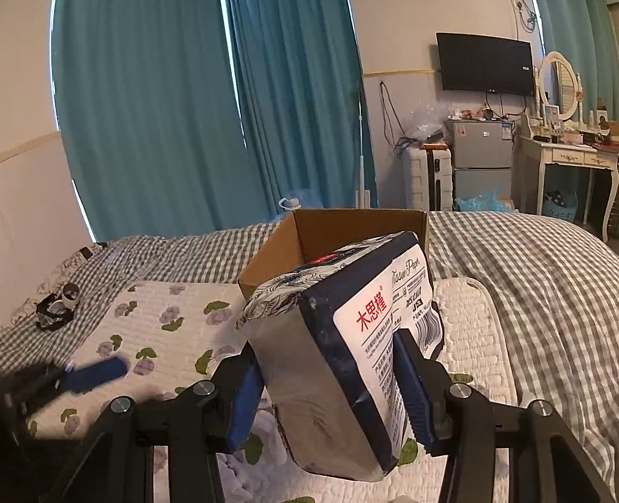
Input: Let me know the depth of the point at [368, 424].
Output: approximately 8.6 centimetres
Input: What's the distance to the tissue pack at pixel [347, 366] from the camera position?
Output: approximately 8.4 centimetres
Input: I'm wondering how far the grey checked bedcover at pixel [570, 318] is from the open cardboard box at pixel [357, 228].
Output: approximately 36.1 centimetres
Input: Depth reading at the open cardboard box at pixel [357, 228]?
Output: approximately 46.0 centimetres
Input: Judging by depth only, is the grey checked bedcover at pixel [570, 318] nearer to the viewer than the point at [264, 74]?
Output: yes
Input: How far off is the point at [422, 32] from the tissue pack at pixel [347, 366]?
Output: approximately 224.8 centimetres
